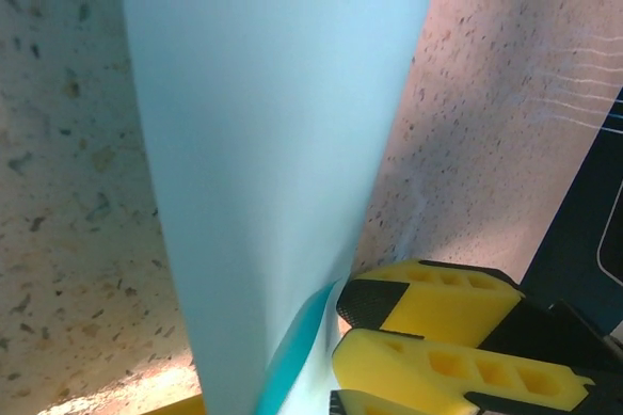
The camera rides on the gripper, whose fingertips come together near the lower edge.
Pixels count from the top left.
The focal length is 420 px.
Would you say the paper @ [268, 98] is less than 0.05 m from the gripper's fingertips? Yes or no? No.
